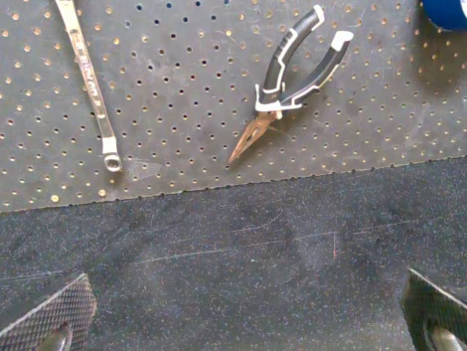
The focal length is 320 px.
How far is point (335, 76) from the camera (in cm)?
33.4
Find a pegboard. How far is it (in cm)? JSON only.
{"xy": [435, 95], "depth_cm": 36.3}
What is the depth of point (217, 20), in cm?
29.3
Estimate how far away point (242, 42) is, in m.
0.31
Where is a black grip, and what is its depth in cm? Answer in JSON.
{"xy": [291, 97], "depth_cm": 29.8}
